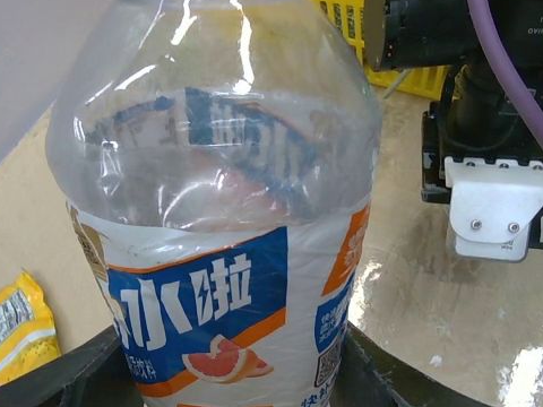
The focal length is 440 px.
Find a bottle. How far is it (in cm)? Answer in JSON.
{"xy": [214, 132], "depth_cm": 7.4}
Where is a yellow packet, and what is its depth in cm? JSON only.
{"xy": [2, 338], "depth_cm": 44.0}
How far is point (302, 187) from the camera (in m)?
0.074
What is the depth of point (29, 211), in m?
0.541
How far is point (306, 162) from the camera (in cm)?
7.4
